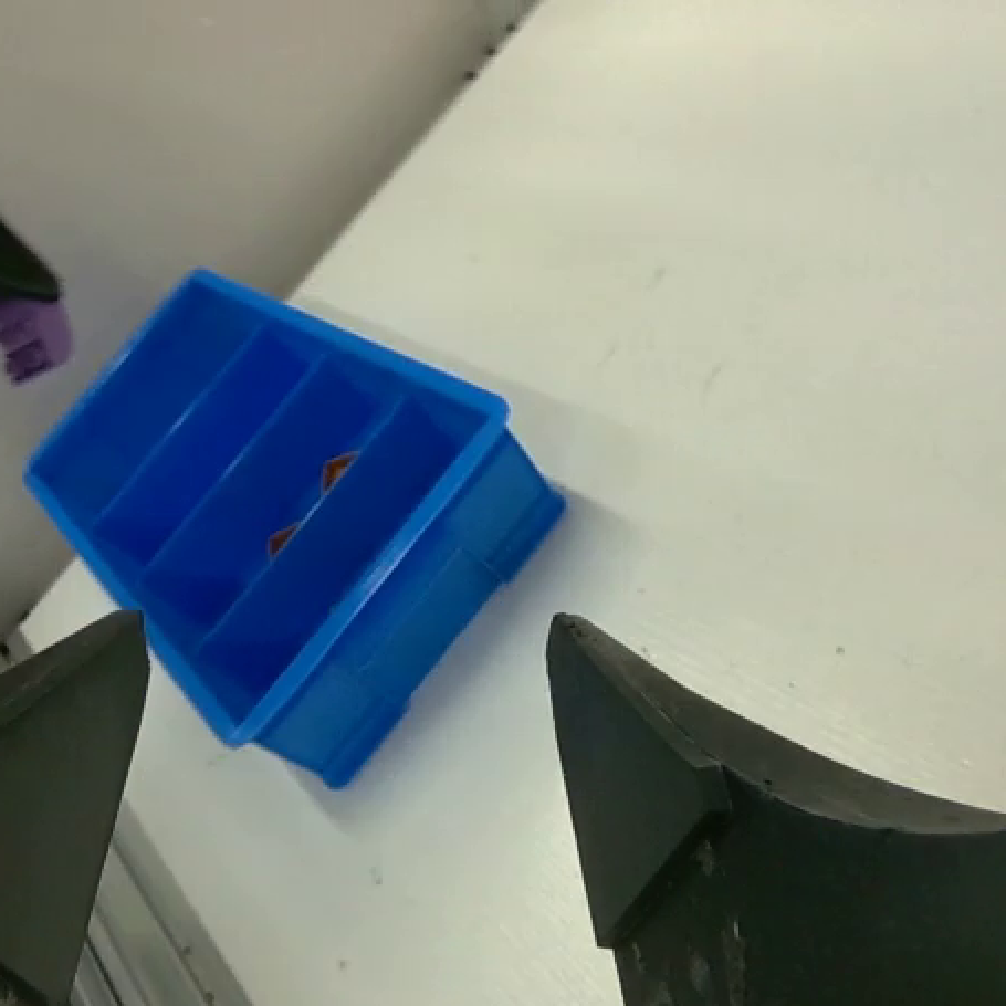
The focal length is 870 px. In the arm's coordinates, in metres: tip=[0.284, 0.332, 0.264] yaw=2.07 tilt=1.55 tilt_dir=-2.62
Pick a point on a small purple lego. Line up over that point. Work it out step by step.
Small purple lego: pixel (32, 330)
Spot straight below the gripper: (732, 935)
Error right in the picture ≈ -0.215 m
Error up in the picture ≈ 0.255 m
Picture right, in the arm's axes = (cos(yaw), sin(yaw)) = (cos(2.07), sin(2.07)) = (-0.479, 0.878)
Picture up, in the arm's axes = (-sin(yaw), cos(yaw)) = (-0.878, -0.479)
Move = error right × picture right + error up × picture up = -0.215 × (-0.479, 0.878) + 0.255 × (-0.878, -0.479) = (-0.121, -0.311) m
New position = tip + move = (0.284, 0.332) + (-0.121, -0.311) = (0.163, 0.021) m
Distance to move = √((-0.121)² + (-0.311)²) = 0.334 m
Lined up to begin with (within 0.02 m)? 0.334 ≥ 0.02, so no
